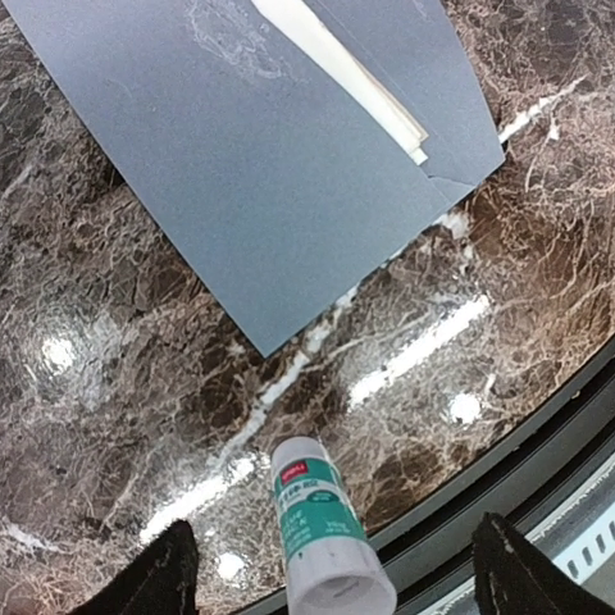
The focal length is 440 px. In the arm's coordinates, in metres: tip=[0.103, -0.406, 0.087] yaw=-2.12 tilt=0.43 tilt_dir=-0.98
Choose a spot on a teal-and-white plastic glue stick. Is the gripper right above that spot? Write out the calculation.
Teal-and-white plastic glue stick: pixel (336, 577)
Where the gripper would land: (337, 542)
Gap right in the picture ≈ -0.003 m
Gap up in the picture ≈ -0.003 m
Picture right, in the arm's axes = (cos(yaw), sin(yaw)) = (cos(-2.12), sin(-2.12)) = (-0.522, -0.853)
Picture up, in the arm's axes = (-sin(yaw), cos(yaw)) = (0.853, -0.522)
Move = gap right × picture right + gap up × picture up = -0.003 × (-0.522, -0.853) + (-0.003) × (0.853, -0.522) = (-0.001, 0.004) m
New position = tip + move = (0.103, -0.406) + (-0.001, 0.004) = (0.102, -0.402) m
Length of the move = √((-0.001)² + 0.004²) = 0.004 m
Lined up (within 0.02 m)? 0.004 < 0.02, so yes
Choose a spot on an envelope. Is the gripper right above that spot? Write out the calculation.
Envelope: pixel (288, 169)
Where the gripper would land: (337, 542)
Gap right in the picture ≈ -0.003 m
Gap up in the picture ≈ 0.104 m
Picture right, in the arm's axes = (cos(yaw), sin(yaw)) = (cos(-2.12), sin(-2.12)) = (-0.522, -0.853)
Picture up, in the arm's axes = (-sin(yaw), cos(yaw)) = (0.853, -0.522)
Move = gap right × picture right + gap up × picture up = -0.003 × (-0.522, -0.853) + 0.104 × (0.853, -0.522) = (0.090, -0.052) m
New position = tip + move = (0.103, -0.406) + (0.090, -0.052) = (0.193, -0.458) m
Length of the move = √(0.090² + (-0.052)²) = 0.104 m
Lined up (within 0.02 m)? 0.104 ≥ 0.02, so no
